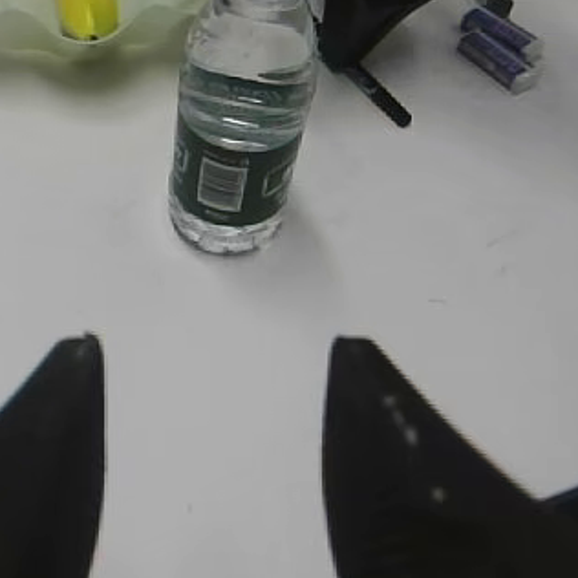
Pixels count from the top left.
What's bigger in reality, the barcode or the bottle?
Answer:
the bottle
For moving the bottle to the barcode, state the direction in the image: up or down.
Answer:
down
